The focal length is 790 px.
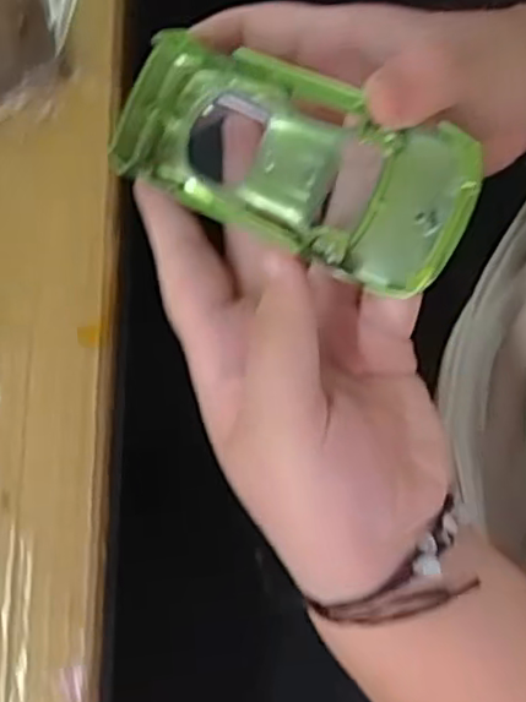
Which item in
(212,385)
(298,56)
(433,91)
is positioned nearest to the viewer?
(433,91)

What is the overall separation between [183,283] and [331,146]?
0.07 metres

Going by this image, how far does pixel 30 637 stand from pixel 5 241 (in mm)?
138

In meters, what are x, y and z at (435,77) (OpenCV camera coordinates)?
(0.052, -0.083, 0.233)

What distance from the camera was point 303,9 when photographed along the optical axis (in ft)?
0.93

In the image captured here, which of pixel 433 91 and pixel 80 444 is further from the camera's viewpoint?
pixel 80 444

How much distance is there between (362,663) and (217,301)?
0.455ft

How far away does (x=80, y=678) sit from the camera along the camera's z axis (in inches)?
10.64

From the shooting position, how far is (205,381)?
0.26 metres

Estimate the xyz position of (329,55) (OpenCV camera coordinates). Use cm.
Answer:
(2.4, -10.6, 27.8)

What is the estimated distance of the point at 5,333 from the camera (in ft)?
0.94

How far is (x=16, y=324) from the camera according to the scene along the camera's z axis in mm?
288

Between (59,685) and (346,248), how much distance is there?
17.1 centimetres

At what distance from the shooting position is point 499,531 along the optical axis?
1.156 feet

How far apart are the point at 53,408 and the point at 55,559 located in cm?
5.1

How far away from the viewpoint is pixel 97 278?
11.49 inches

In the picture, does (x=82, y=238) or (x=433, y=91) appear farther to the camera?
(x=82, y=238)

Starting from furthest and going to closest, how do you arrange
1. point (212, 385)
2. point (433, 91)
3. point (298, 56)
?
1. point (298, 56)
2. point (212, 385)
3. point (433, 91)

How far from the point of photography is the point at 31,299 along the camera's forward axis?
0.29 m

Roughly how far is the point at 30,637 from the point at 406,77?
21.6 cm

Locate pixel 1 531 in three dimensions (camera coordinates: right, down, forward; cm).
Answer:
(-8.9, 6.1, 27.7)

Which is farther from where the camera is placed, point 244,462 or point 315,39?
point 315,39

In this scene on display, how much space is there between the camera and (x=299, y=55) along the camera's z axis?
0.28 metres
